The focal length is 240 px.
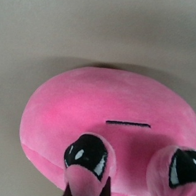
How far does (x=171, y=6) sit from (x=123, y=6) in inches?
2.12

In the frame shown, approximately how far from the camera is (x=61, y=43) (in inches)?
11.10

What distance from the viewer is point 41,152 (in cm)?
20.1

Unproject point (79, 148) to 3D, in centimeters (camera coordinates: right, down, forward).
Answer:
(-1.2, 3.2, 15.0)

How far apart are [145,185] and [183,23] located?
0.191 metres

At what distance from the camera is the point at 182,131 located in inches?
7.53

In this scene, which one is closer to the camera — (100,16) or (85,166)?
(85,166)

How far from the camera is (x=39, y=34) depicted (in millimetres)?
278

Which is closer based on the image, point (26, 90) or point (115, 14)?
point (115, 14)

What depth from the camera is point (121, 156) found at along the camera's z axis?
0.183m

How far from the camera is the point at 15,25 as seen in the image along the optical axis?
0.899ft

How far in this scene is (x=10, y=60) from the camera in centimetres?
28.9

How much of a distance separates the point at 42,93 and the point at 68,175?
9.8 cm

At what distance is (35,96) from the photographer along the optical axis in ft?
0.731

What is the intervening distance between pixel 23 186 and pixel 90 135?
0.253m

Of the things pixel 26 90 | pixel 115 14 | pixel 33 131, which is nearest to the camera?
pixel 33 131

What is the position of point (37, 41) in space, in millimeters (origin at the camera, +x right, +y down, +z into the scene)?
(-69, -66, 281)
